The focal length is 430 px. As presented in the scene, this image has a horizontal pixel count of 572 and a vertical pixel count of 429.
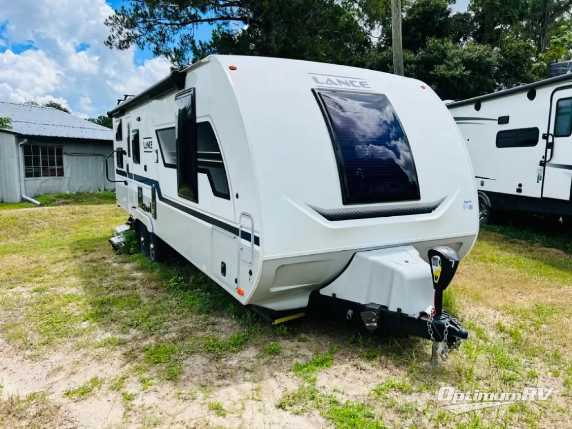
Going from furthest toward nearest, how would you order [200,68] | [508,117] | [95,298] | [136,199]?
[508,117] > [136,199] > [95,298] > [200,68]

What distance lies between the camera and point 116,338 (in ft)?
13.3

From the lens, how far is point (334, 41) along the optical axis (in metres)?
13.9

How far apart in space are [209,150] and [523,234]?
6896 millimetres

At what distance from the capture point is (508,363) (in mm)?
3418

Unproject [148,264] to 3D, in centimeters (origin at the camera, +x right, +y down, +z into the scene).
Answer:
(-208, 75, 650)

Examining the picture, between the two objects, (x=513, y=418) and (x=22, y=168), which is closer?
(x=513, y=418)

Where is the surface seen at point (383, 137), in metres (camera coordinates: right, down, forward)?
(0.89, -0.70, 3.91)

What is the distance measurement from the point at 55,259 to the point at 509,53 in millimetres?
19771

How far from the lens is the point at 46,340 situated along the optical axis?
4051mm

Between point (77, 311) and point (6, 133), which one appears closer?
point (77, 311)

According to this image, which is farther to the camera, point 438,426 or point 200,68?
point 200,68

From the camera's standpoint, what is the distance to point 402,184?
3.86 metres

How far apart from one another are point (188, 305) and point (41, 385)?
1.67 metres

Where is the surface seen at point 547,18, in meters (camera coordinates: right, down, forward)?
(15.05, -11.27, 24.77)

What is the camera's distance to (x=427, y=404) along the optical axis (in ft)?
9.54

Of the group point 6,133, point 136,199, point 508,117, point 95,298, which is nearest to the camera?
point 95,298

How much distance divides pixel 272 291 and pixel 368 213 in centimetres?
105

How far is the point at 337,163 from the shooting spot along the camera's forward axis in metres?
3.61

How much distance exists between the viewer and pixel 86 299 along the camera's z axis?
514cm

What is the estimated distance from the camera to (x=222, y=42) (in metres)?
13.4

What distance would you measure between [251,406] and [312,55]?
12.1 metres

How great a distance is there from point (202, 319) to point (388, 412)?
2.18 metres
